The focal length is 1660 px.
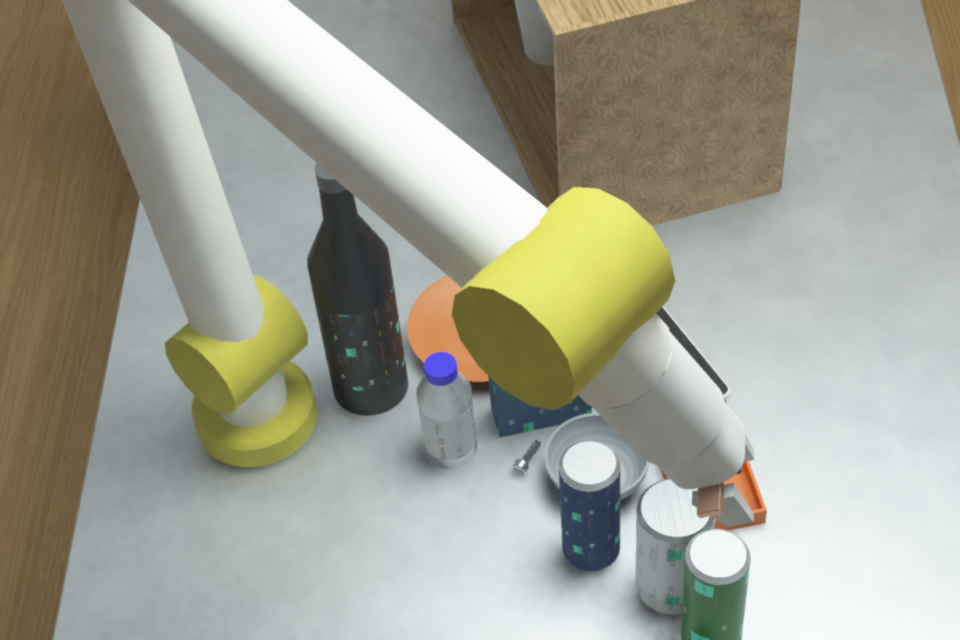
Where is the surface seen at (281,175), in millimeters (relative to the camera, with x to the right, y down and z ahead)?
(-224, -163, 1866)

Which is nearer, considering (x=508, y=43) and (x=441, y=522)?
(x=441, y=522)

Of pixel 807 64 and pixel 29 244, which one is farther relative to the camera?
pixel 29 244

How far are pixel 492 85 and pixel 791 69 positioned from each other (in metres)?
0.399

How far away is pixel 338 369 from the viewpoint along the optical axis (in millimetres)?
1589

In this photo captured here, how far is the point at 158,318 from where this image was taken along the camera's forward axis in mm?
1735

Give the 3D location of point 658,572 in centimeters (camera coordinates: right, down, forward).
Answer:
(15.2, 21.6, 141.4)

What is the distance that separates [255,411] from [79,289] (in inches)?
61.78

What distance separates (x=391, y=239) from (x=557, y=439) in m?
0.346

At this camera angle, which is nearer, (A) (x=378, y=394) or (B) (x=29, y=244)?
(A) (x=378, y=394)

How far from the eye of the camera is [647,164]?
1.707m

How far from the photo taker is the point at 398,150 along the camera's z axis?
1.007 meters

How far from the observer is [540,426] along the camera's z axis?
160.4 cm

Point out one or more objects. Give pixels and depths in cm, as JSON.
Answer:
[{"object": "bolt", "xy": [523, 462], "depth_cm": 156.5}]

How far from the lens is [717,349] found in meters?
1.660

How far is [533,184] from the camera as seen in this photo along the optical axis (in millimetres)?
1824

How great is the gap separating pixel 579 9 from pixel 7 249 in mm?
1850

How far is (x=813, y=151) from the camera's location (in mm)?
1838
